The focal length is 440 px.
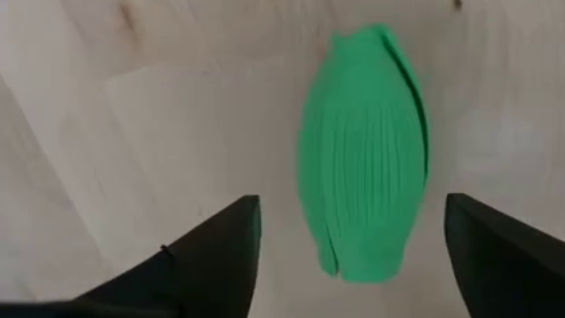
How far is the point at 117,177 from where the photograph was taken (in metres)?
0.220

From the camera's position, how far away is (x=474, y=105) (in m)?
0.167

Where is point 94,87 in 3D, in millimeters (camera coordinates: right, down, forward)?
(-85, -32, 200)

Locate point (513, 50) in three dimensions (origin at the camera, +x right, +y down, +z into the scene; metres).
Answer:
(0.087, -0.041, 0.155)

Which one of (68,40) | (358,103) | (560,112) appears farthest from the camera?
(68,40)

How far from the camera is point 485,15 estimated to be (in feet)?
0.497

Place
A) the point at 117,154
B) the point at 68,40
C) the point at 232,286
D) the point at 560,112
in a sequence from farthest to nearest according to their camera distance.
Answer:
1. the point at 117,154
2. the point at 68,40
3. the point at 560,112
4. the point at 232,286

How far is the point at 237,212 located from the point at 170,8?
115mm

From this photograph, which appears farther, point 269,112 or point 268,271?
point 268,271

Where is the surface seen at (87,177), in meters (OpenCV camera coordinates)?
(-0.097, 0.009, 0.224)

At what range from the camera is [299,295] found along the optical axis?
0.231m

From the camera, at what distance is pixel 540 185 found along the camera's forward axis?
0.176 meters

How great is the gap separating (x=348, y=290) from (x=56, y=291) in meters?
0.173

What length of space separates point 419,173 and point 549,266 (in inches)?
3.52

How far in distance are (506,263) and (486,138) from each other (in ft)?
0.360

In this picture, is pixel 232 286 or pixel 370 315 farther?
pixel 370 315

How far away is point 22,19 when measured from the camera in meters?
0.192

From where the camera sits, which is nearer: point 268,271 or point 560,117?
point 560,117

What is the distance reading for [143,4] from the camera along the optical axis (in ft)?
0.582

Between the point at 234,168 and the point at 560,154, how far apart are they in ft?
0.457

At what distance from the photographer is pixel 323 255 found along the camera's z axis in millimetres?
163

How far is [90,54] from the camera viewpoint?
0.192m
